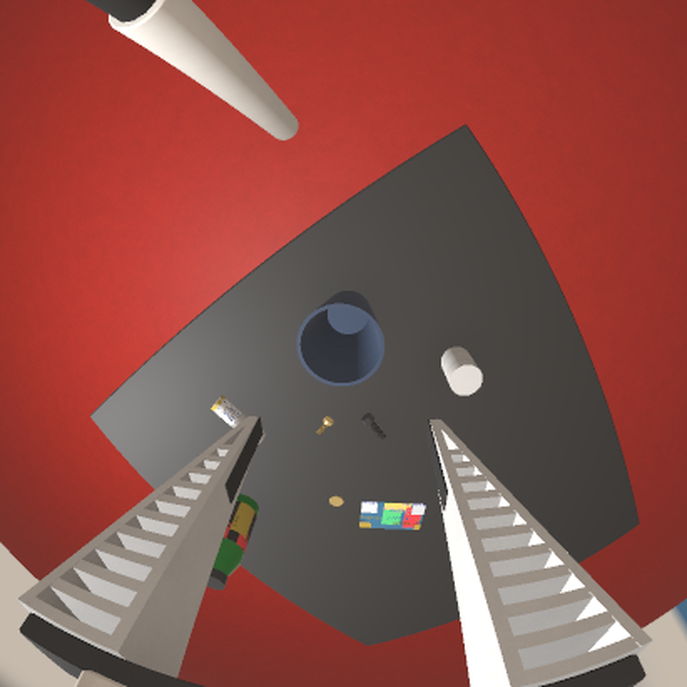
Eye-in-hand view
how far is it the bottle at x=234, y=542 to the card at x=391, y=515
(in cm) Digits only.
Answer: 21.2
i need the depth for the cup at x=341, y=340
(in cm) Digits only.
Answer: 36.8
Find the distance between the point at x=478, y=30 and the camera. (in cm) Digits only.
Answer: 83.0
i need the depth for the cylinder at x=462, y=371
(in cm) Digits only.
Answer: 33.8
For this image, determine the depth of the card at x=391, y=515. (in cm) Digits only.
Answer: 47.1
